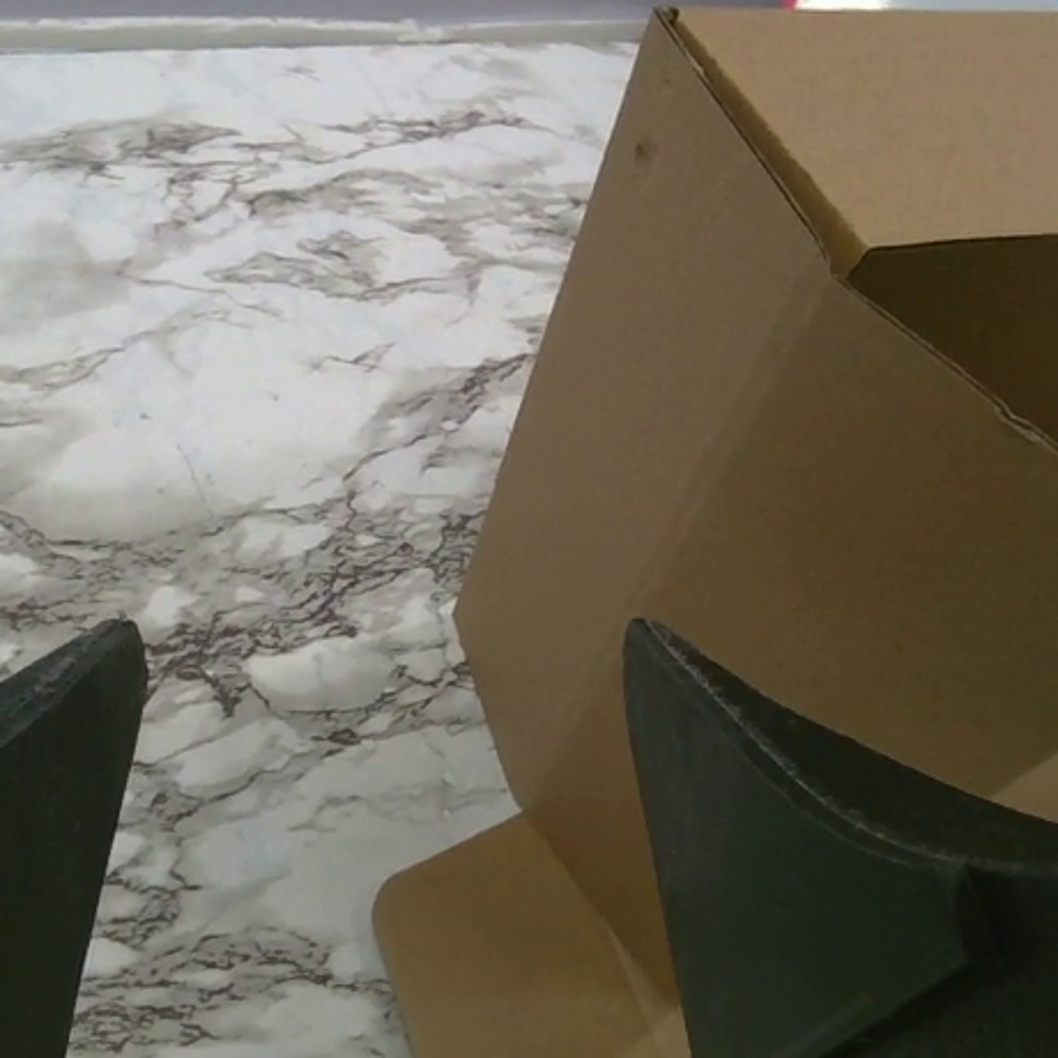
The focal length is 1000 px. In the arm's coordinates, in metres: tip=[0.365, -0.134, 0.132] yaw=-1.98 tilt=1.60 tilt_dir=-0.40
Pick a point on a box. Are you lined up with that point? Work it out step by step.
Box: pixel (944, 389)
Going straight down, the gripper lands at: (308, 921)
Gap right in the image ≈ 0.062 m
Gap up in the image ≈ 0.006 m
Image right, in the arm's axes = (cos(yaw), sin(yaw)) = (cos(-1.98), sin(-1.98)) = (-0.398, -0.917)
Image up, in the arm's axes = (-sin(yaw), cos(yaw)) = (0.917, -0.398)
Move = gap right × image right + gap up × image up = 0.062 × (-0.398, -0.917) + 0.006 × (0.917, -0.398) = (-0.019, -0.059) m
New position = tip + move = (0.365, -0.134) + (-0.019, -0.059) = (0.346, -0.193) m
Distance to move = √((-0.019)² + (-0.059)²) = 0.062 m
Lined up (within 0.02 m)? 0.062 ≥ 0.02, so no
